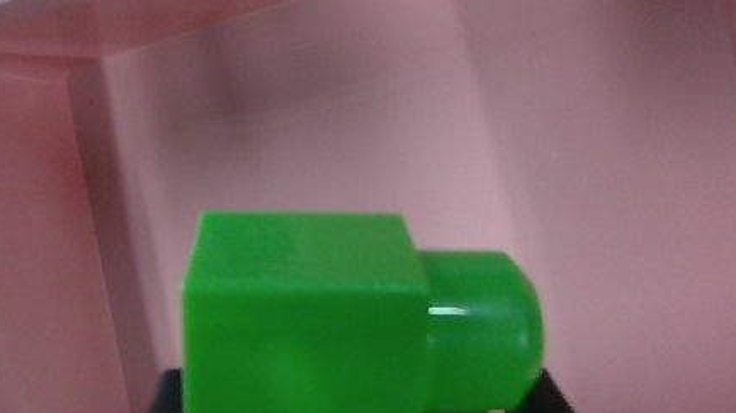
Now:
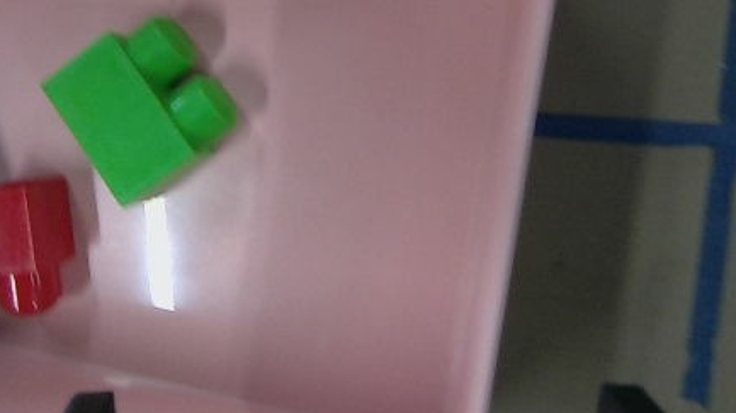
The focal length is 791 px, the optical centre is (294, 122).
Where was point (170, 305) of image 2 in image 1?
out of view
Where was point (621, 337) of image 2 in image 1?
out of view
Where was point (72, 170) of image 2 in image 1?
hidden
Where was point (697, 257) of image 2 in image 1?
out of view
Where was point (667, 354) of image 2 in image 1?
out of view
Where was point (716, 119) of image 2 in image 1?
out of view
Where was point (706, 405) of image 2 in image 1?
out of view
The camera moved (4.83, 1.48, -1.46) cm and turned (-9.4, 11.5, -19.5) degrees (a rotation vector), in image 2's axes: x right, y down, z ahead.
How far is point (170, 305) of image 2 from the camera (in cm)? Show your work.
In image 1: out of view, so can't triangulate
Estimated depth ~ 36.4 cm
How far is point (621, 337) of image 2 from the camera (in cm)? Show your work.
In image 1: out of view, so can't triangulate
Estimated depth ~ 32.7 cm
